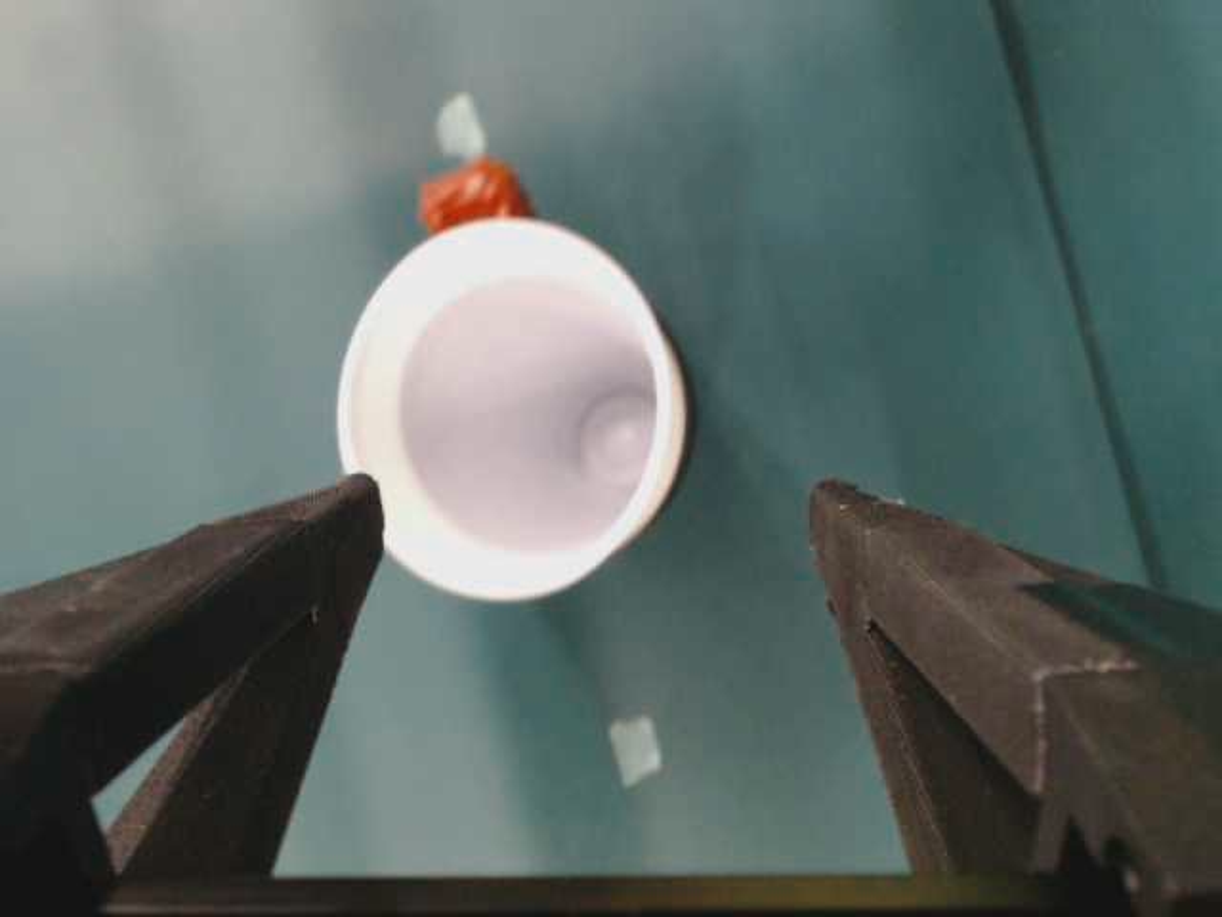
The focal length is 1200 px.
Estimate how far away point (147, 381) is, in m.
0.341
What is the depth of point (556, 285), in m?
0.264
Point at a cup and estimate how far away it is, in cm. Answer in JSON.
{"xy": [516, 405], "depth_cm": 29.5}
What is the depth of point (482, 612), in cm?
33.9
